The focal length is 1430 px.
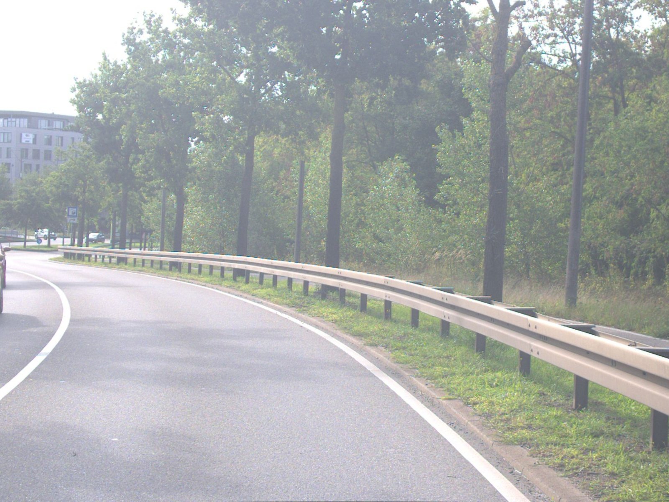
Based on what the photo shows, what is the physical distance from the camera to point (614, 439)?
31.8 feet

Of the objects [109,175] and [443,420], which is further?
[109,175]

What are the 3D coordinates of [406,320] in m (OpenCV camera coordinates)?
(1.05, 1.00, 20.88)

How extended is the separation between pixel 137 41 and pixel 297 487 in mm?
45680

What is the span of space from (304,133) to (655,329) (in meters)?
19.8

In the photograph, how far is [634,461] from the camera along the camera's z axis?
339 inches

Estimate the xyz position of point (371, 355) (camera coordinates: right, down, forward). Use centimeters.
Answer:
(43, 120, 1651)

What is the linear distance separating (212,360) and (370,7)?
1662cm

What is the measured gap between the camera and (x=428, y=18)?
2891cm

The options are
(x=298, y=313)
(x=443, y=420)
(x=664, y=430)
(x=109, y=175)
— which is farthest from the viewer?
(x=109, y=175)

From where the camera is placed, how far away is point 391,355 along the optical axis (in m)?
16.0

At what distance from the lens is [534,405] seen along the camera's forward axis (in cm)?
1117

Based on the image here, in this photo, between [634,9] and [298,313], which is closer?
[298,313]

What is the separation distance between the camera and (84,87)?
63.8 m

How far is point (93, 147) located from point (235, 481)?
184 feet

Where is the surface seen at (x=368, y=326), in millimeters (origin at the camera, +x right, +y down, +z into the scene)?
(471, 1032, 19638)

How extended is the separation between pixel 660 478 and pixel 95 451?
3.89m

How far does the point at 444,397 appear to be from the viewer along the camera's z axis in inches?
481

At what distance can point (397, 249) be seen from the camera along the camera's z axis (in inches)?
1976

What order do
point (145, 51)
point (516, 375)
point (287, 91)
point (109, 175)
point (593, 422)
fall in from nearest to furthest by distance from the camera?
point (593, 422)
point (516, 375)
point (287, 91)
point (145, 51)
point (109, 175)

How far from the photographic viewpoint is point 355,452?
9698mm

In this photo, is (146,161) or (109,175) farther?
(109,175)

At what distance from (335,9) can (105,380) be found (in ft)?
48.8
